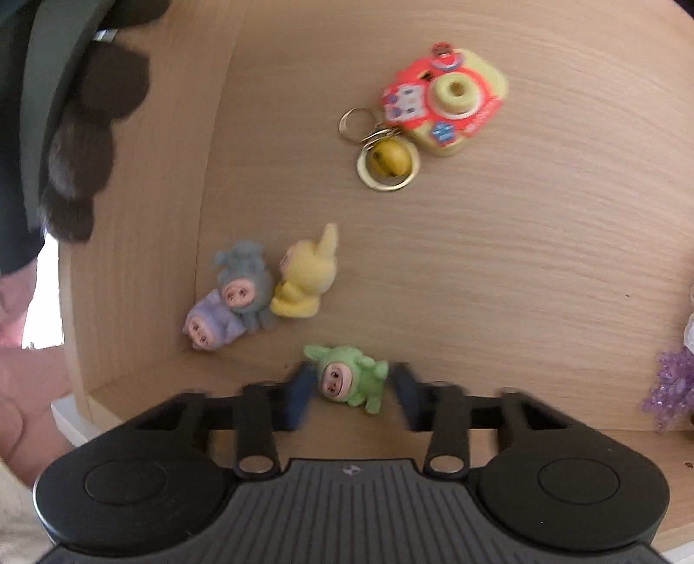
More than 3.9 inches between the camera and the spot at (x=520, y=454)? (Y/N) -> N
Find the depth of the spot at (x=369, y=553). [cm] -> 3.5 centimetres
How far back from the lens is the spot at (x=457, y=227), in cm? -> 13.7 centimetres
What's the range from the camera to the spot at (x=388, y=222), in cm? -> 14.6 centimetres
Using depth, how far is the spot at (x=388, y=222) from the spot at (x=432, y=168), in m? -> 0.033 metres
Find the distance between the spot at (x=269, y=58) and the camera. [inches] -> 6.0 inches
